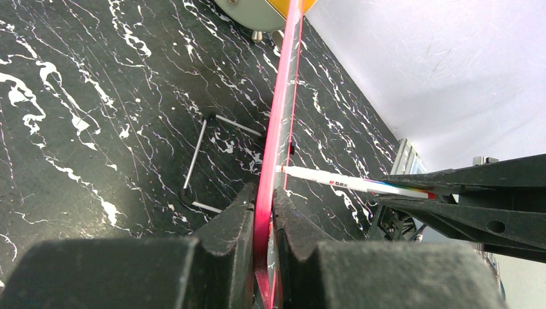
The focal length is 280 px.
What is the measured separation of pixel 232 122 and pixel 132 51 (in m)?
0.177

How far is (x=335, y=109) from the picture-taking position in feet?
2.260

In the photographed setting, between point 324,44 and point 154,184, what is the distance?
64.5 cm

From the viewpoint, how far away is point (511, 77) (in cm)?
65.4

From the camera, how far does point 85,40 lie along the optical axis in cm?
36.0

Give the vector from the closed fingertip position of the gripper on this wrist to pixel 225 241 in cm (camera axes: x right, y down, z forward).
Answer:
(-0.9, 0.5, -7.5)

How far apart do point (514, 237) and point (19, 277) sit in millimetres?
234

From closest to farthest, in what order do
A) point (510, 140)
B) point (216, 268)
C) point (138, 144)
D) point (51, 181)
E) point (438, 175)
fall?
point (216, 268) → point (438, 175) → point (51, 181) → point (138, 144) → point (510, 140)

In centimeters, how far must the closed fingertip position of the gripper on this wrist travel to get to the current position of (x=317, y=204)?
38.2

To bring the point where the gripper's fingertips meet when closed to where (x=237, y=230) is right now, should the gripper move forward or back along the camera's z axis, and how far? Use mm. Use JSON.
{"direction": "back", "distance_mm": 66}

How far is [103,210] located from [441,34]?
2.614 ft

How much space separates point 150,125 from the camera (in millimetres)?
370

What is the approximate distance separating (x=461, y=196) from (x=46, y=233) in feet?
1.222

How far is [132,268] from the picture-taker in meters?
0.032

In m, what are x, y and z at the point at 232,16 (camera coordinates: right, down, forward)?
(-0.070, -0.276, 0.542)

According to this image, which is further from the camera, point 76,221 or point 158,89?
point 158,89

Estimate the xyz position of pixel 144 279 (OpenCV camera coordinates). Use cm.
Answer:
(-1.4, 1.4, 3.1)

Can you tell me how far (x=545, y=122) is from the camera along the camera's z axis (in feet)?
2.201

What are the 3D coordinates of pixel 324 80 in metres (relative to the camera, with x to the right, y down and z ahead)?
(0.145, -0.196, 0.711)

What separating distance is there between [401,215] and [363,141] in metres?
0.199

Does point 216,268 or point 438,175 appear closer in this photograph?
point 216,268

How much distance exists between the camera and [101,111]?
338 mm

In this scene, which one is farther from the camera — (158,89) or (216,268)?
(158,89)

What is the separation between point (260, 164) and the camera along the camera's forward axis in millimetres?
467

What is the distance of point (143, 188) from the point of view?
335 mm

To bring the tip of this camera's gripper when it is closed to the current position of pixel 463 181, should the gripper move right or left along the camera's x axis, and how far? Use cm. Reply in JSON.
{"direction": "right", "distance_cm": 14.4}

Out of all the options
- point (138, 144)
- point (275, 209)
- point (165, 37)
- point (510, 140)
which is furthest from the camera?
point (510, 140)
